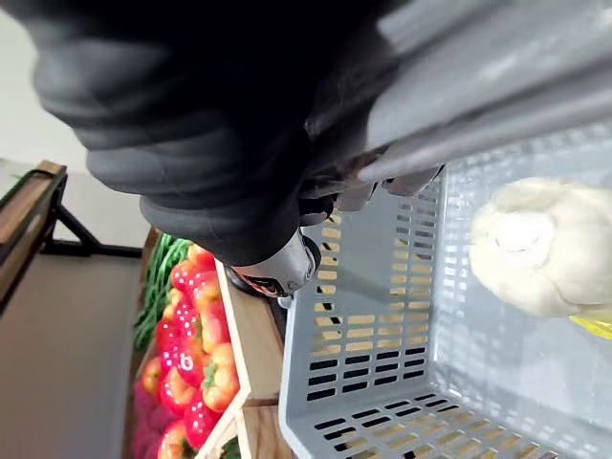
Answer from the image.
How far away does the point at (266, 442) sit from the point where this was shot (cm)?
31.6 centimeters.
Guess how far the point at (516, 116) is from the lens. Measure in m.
0.046 meters.
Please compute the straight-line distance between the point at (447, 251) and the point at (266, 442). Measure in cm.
29.0 centimeters.
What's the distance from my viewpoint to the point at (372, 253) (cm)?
29.7 centimeters.
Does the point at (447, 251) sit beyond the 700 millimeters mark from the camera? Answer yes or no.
No.
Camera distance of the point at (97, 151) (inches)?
2.5 inches.
